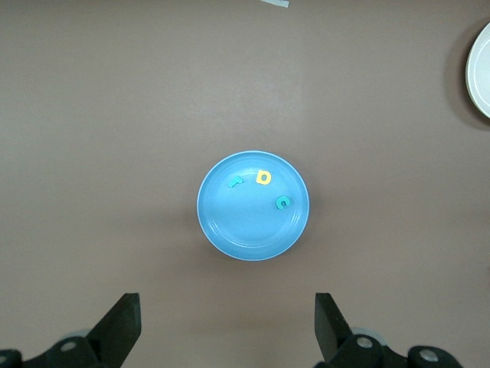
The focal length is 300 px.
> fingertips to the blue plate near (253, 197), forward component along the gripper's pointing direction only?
Roughly 14.8 in.
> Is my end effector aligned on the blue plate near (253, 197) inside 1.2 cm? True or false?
false
